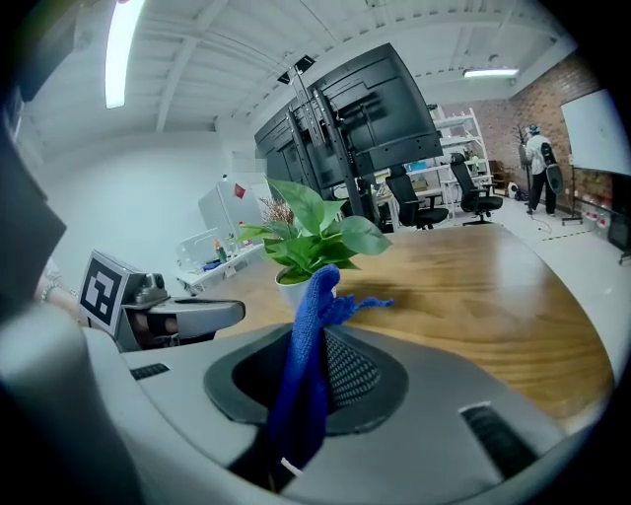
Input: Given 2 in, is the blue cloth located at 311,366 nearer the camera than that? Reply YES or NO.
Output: NO
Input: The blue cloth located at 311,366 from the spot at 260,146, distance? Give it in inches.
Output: approx. 54.8 in
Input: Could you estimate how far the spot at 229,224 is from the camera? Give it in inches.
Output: approx. 55.7 in
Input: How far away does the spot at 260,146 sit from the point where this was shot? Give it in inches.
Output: approx. 40.4 in
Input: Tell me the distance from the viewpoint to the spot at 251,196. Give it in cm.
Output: approx. 167.4 cm
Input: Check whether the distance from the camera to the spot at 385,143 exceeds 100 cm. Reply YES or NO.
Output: NO
